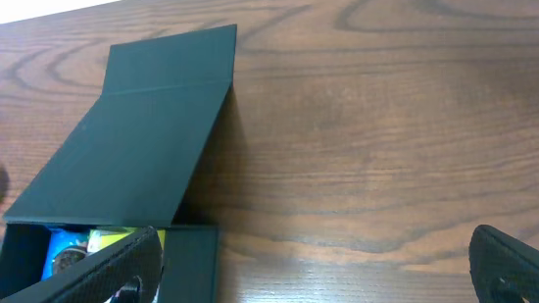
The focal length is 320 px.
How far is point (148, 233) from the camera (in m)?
0.092
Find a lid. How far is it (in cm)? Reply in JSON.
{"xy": [112, 180], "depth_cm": 31.2}
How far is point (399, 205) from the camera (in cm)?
29.5
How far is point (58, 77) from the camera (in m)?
0.468
